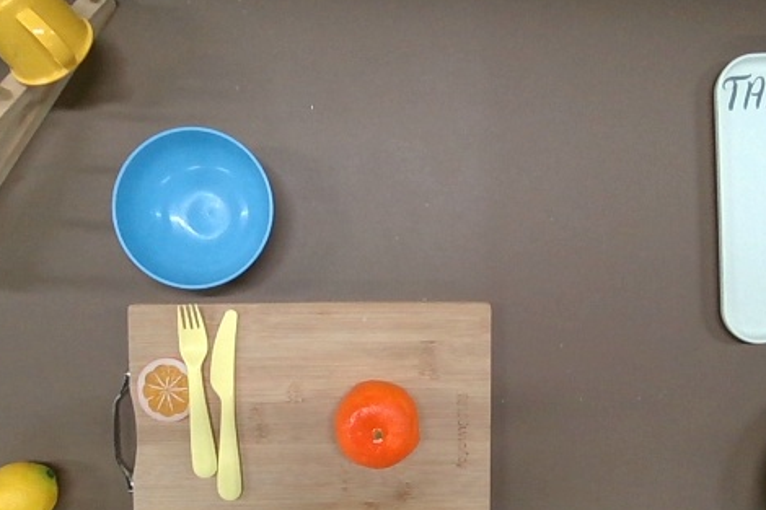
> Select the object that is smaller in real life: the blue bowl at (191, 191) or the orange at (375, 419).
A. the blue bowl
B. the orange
B. the orange
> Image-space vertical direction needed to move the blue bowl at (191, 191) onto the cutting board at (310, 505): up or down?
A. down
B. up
A. down
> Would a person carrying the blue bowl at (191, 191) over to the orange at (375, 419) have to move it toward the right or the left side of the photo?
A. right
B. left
A. right
